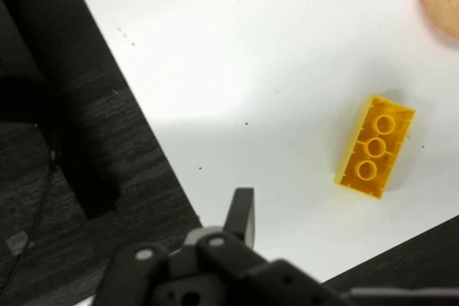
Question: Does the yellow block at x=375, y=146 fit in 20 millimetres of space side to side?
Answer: no

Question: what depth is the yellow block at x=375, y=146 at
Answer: The z-distance from the camera to the yellow block at x=375, y=146 is 27.7 centimetres.

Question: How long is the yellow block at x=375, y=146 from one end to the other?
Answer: The span of the yellow block at x=375, y=146 along its longest direction is 6.5 centimetres.

